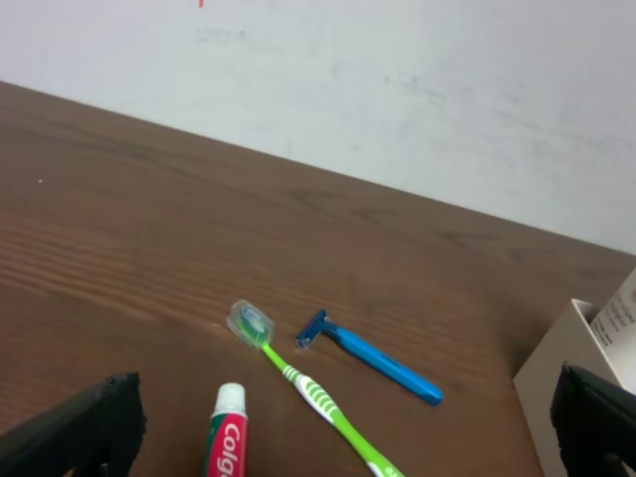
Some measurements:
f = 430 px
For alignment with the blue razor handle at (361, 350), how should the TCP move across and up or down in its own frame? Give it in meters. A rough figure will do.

It's 0.02 meters right and 0.15 meters down in the gripper's frame.

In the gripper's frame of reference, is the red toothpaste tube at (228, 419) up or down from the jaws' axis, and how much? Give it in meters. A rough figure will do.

Move the gripper 0.12 meters down.

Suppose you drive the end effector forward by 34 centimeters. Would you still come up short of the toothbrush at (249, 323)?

No

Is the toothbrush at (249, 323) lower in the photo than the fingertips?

No.

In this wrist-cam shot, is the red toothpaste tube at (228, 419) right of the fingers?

No

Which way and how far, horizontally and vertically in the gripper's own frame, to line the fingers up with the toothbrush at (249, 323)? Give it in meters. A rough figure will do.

To line the gripper up with the toothbrush at (249, 323) in its own frame, it should move 0.07 meters left and 0.12 meters down.

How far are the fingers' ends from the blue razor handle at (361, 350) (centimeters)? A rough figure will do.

Around 24 centimeters, I'd say.

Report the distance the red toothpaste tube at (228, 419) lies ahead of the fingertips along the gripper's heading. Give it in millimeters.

About 100 millimeters.

